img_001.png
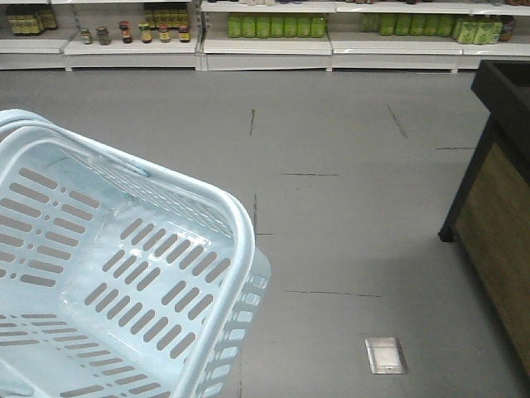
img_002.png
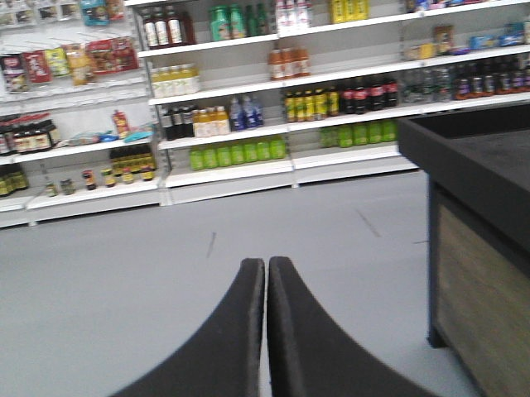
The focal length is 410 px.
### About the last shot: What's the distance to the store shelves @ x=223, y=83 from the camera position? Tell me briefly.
Looks like 9.5 ft.

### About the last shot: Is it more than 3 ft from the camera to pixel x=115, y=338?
yes

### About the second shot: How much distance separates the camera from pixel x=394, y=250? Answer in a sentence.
I'd say 6.5 ft.

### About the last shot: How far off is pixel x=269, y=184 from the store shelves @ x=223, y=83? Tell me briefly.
About 2.6 ft, straight-line.

